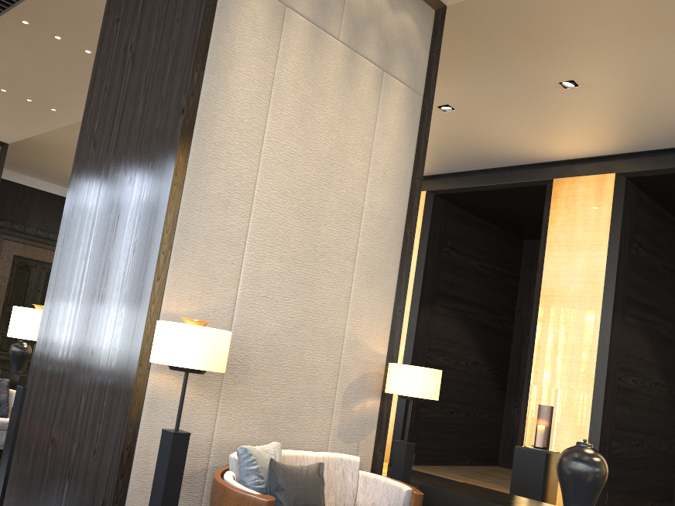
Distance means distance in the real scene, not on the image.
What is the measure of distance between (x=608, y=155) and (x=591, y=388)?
9.55 ft

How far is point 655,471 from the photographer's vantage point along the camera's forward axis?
932 cm

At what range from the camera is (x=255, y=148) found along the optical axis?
4.14 meters

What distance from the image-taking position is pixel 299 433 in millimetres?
4357

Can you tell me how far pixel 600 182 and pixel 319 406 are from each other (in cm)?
580

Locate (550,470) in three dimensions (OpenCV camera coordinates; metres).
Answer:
(2.48, 2.52, 7.81)

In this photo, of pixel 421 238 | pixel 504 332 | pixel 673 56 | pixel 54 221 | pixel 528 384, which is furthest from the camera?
pixel 54 221

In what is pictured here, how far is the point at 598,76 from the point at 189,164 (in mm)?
4585

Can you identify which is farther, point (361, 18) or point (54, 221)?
point (54, 221)

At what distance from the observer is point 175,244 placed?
12.2ft

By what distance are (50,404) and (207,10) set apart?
247 cm

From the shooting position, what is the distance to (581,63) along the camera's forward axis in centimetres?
651

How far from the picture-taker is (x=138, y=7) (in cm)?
445

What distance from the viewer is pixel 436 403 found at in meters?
10.6

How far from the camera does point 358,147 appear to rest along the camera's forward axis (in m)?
4.80

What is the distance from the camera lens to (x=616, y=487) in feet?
27.4

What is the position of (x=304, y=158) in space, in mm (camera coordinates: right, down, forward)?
(-210, -600, 4428)

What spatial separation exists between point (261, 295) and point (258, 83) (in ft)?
4.17

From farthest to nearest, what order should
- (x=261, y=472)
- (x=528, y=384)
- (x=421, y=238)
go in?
1. (x=421, y=238)
2. (x=528, y=384)
3. (x=261, y=472)

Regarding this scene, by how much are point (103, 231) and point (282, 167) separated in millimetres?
1138

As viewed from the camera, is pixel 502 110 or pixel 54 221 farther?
pixel 54 221

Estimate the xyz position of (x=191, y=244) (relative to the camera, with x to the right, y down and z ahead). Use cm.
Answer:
(-80, -4, 380)

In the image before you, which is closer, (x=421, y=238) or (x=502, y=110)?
(x=502, y=110)
